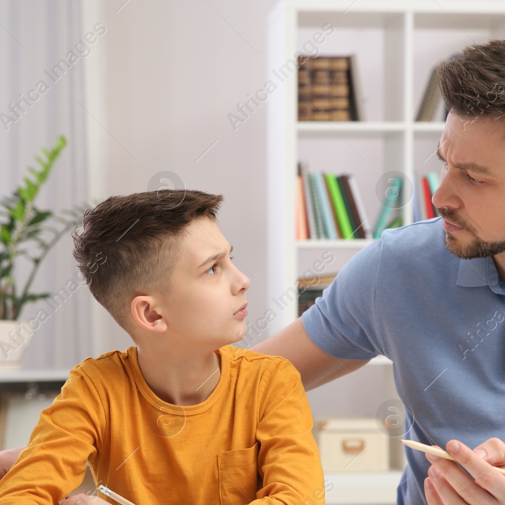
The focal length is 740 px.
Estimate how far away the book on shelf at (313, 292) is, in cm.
277.0
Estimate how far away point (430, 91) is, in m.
2.83
